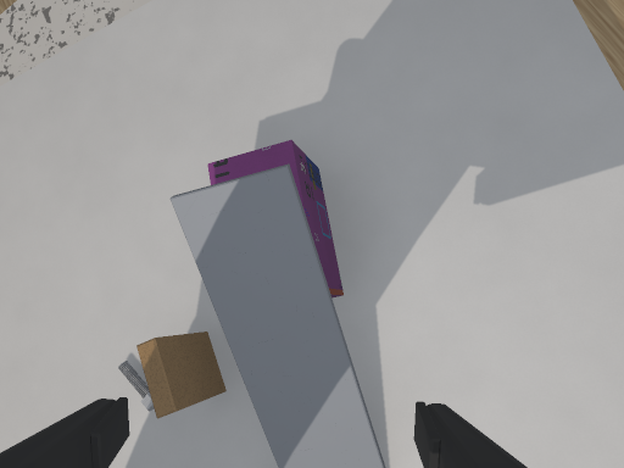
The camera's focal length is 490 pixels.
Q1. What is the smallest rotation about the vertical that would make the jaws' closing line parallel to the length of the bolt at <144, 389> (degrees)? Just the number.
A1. 42

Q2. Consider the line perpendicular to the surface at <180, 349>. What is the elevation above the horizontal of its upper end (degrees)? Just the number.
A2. 0

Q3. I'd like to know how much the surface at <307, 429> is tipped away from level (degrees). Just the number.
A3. 29

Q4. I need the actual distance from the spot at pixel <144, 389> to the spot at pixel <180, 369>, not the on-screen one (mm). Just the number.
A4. 52

